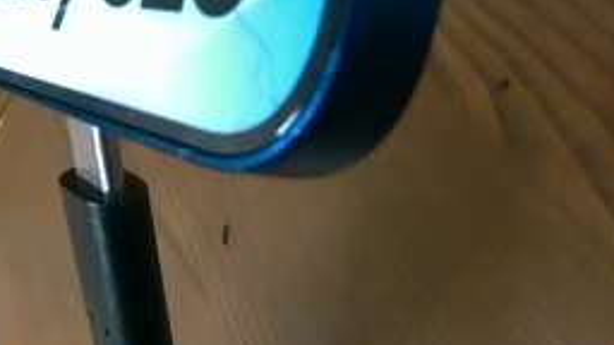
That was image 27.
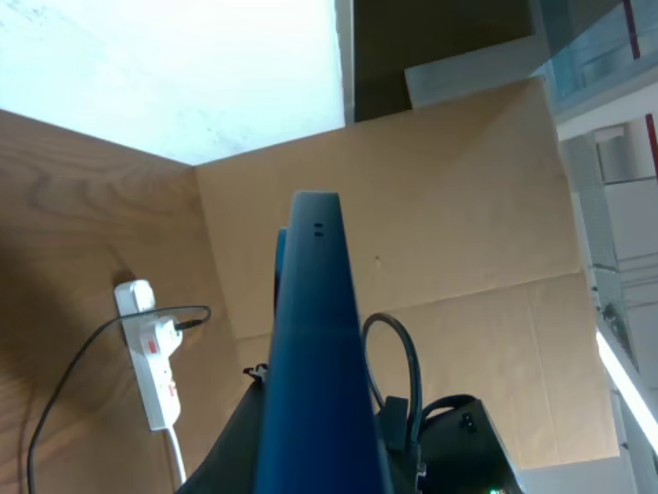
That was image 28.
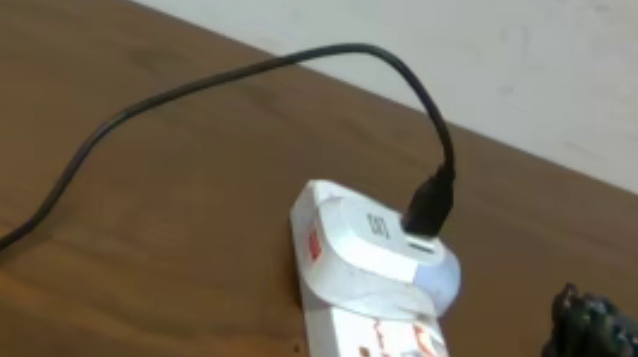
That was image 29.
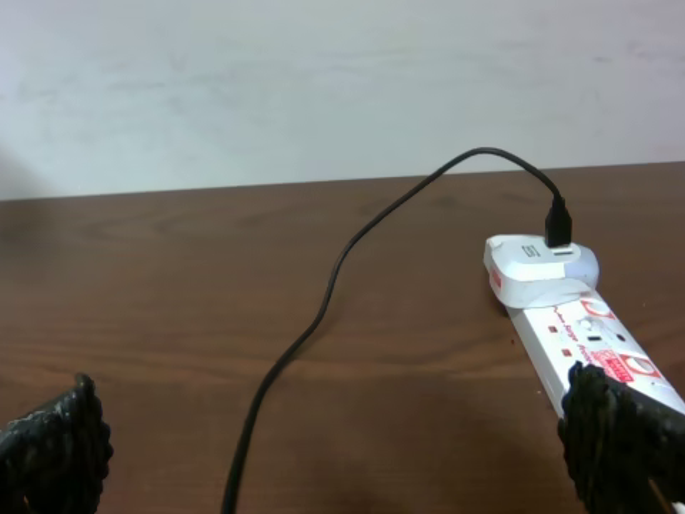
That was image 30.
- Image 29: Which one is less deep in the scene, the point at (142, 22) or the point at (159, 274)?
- the point at (159, 274)
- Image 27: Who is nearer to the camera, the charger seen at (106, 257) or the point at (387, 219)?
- the charger seen at (106, 257)
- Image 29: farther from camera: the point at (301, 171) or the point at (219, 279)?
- the point at (301, 171)
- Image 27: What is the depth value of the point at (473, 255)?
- 34.4 cm
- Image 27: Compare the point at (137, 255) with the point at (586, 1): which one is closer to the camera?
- the point at (137, 255)
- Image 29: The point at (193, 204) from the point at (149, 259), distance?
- 5.8 cm
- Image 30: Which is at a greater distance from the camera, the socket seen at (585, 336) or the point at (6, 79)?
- the point at (6, 79)
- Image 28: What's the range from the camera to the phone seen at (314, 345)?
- 8.0 cm
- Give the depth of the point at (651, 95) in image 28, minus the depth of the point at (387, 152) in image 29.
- 167.2 cm
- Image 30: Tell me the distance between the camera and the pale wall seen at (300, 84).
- 55.2 cm
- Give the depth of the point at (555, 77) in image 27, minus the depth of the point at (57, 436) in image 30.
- 26.6 cm
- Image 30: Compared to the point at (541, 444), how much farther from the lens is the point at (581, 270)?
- 4.9 cm
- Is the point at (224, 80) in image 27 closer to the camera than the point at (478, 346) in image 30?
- yes
